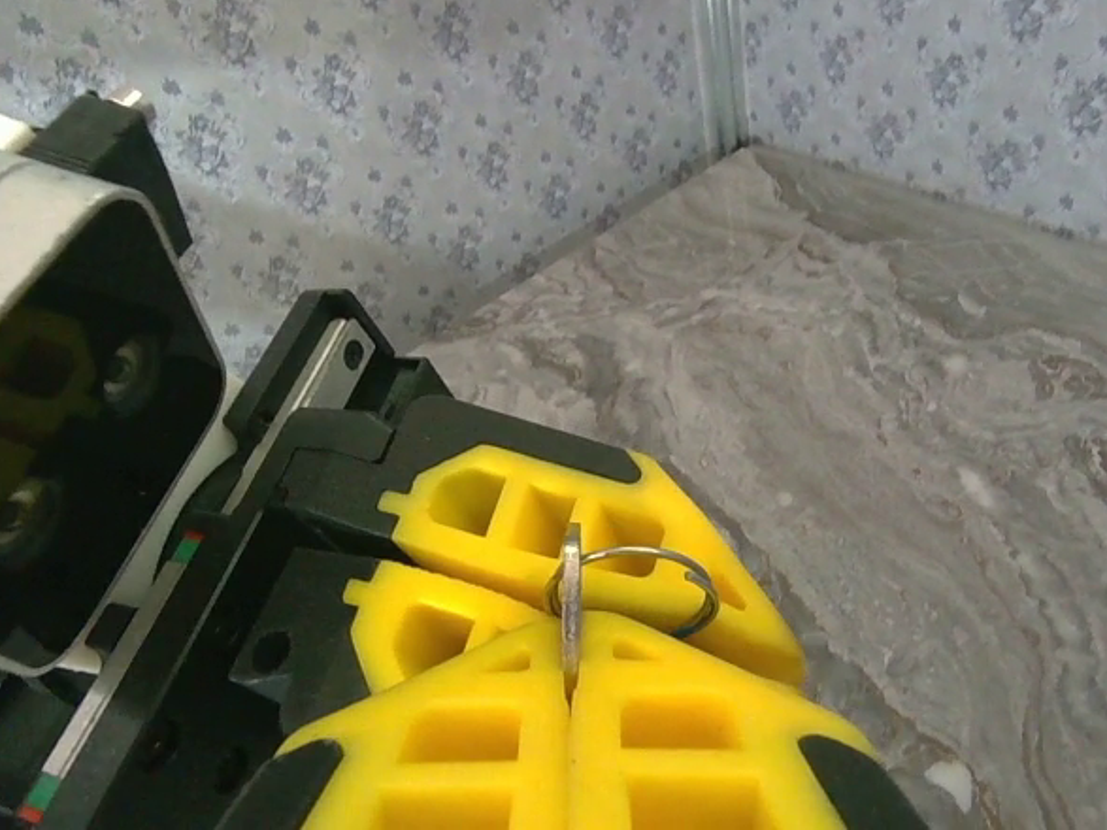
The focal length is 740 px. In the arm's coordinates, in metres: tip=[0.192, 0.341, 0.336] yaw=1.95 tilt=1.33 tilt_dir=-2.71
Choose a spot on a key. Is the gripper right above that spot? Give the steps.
Key: pixel (566, 585)
Where the gripper would land: below the image
Offset right in the image: about 0.004 m
Offset up in the image: about 0.001 m
Image right, in the arm's axes = (cos(yaw), sin(yaw)) = (cos(1.95), sin(1.95)) = (-0.370, 0.929)
Image up, in the arm's axes = (-sin(yaw), cos(yaw)) = (-0.929, -0.370)
Move = offset right * image right + offset up * image up = 0.004 * (-0.370, 0.929) + 0.001 * (-0.929, -0.370) = (-0.002, 0.003) m
New position = tip + move = (0.192, 0.341) + (-0.002, 0.003) = (0.190, 0.344) m
Length of the move = sqrt((-0.002)^2 + 0.003^2) = 0.004 m
Lined up (within 0.02 m)? 0.004 < 0.02, so yes
